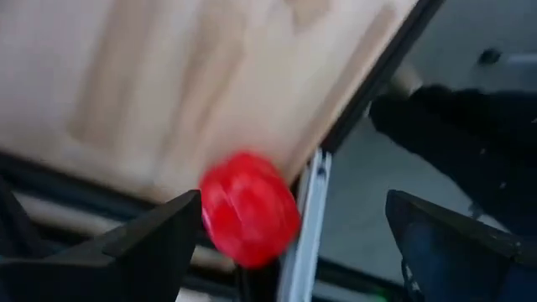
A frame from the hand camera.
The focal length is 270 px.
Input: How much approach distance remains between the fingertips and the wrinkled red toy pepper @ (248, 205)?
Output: Along where the gripper points, the separation between its tips and the wrinkled red toy pepper @ (248, 205) is 8.0 centimetres.
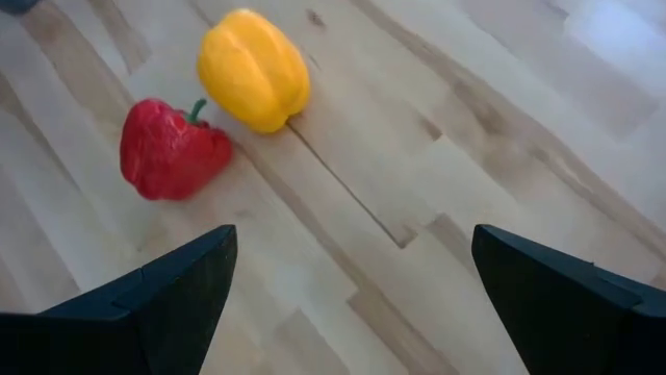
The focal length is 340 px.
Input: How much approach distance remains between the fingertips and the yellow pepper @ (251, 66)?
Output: Along where the gripper points, the separation between its tips and the yellow pepper @ (251, 66) is 14.5 centimetres.
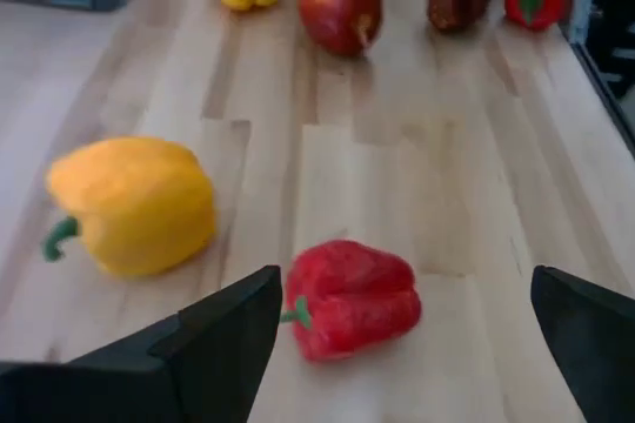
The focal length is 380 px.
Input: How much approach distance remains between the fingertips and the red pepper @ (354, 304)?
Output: Along where the gripper points, the separation between its tips and the red pepper @ (354, 304) is 6.8 centimetres.
